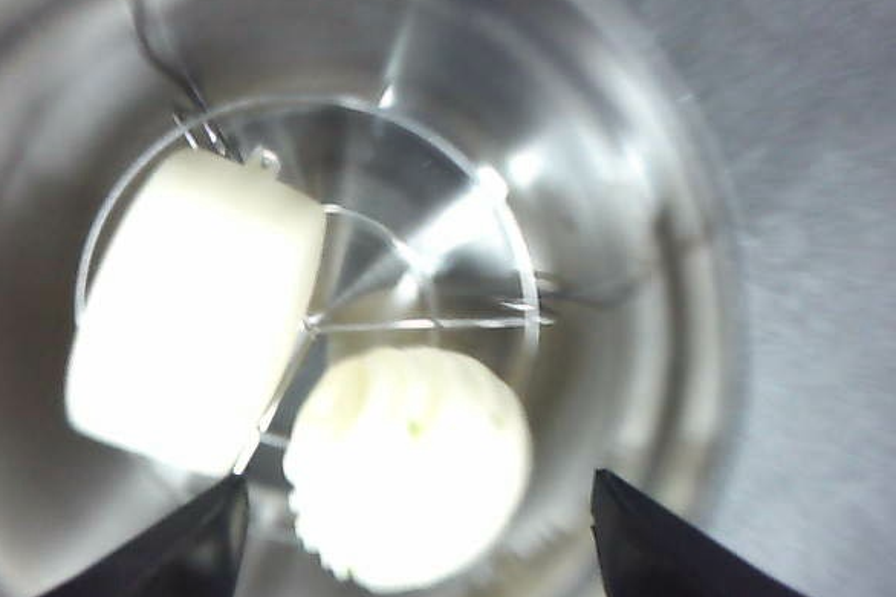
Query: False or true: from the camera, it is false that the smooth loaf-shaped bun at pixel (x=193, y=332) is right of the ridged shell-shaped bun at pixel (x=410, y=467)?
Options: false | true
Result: true
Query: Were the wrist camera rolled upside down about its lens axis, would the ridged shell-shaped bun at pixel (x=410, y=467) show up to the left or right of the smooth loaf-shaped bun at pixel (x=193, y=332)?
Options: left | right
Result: left
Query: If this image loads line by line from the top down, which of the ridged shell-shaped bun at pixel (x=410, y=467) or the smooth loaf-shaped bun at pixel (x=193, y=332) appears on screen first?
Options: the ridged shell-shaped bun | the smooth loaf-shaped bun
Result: the smooth loaf-shaped bun
